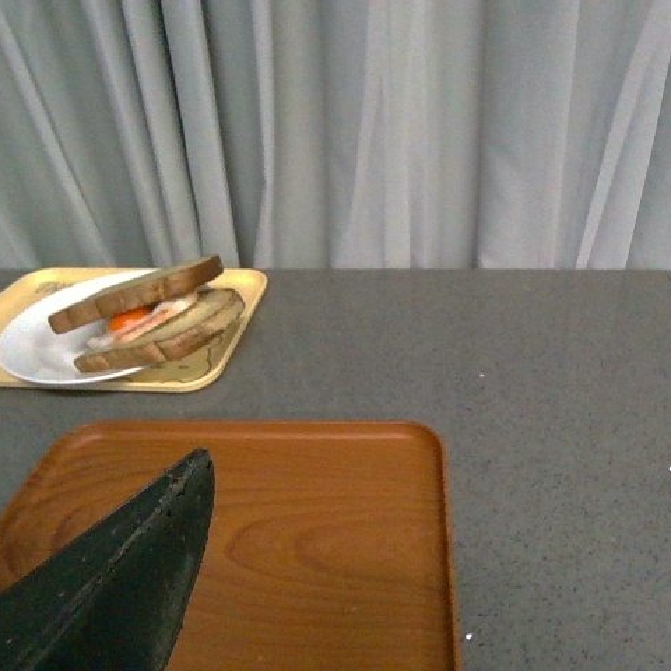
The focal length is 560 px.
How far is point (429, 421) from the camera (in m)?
0.466
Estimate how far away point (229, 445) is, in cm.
44.6
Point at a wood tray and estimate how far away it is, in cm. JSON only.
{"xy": [329, 573], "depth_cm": 34.8}
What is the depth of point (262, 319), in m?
0.610
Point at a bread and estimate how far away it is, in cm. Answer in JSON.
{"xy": [179, 336], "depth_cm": 48.3}
